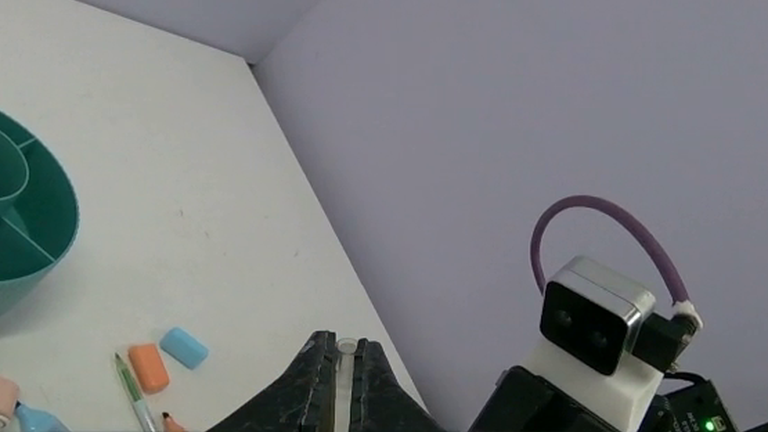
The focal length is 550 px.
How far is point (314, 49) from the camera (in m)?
0.881
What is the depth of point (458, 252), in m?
0.811
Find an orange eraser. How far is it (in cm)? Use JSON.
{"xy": [144, 357], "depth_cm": 46.6}
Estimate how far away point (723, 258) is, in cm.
65.1
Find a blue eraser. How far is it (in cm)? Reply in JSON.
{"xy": [179, 344], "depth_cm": 50.1}
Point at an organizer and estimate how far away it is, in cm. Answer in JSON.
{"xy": [0, 230], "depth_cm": 34.7}
